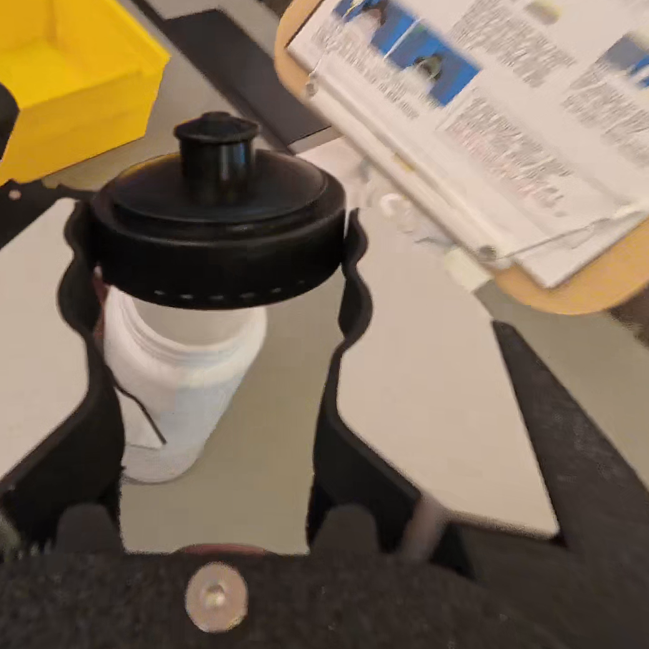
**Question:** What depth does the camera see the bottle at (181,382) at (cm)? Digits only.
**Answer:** 20.3

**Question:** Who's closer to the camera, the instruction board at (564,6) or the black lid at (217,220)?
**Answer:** black lid

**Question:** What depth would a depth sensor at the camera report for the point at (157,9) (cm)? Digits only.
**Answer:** 58.4

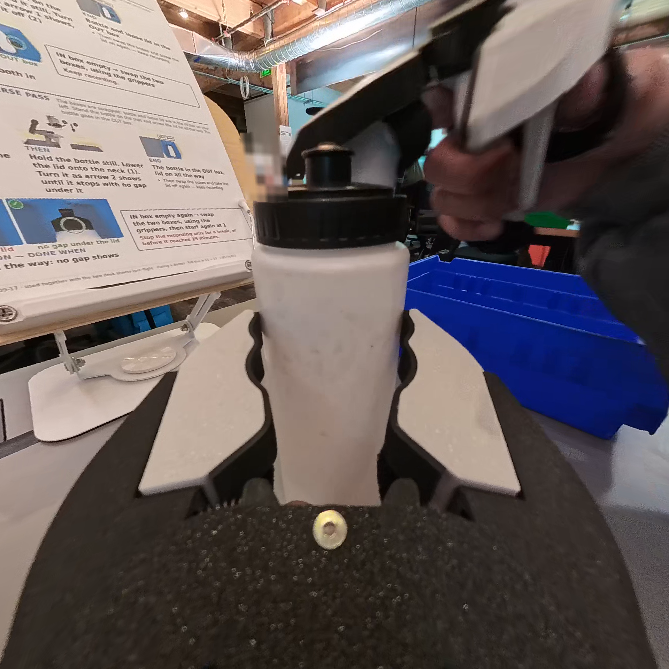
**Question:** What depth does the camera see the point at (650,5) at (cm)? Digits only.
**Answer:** 341.1

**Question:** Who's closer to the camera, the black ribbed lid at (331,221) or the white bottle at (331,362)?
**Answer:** black ribbed lid

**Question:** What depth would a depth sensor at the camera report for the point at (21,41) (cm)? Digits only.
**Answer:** 23.5

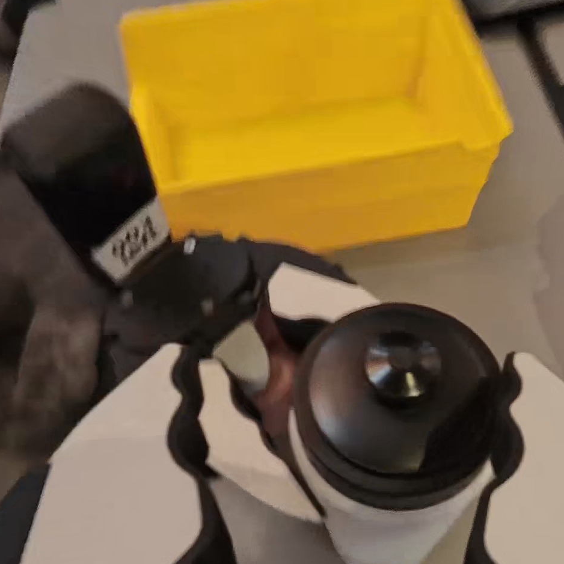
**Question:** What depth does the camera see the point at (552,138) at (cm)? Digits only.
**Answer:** 48.6

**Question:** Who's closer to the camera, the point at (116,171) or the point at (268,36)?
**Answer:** point at (116,171)

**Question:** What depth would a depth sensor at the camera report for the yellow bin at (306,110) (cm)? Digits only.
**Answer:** 55.6

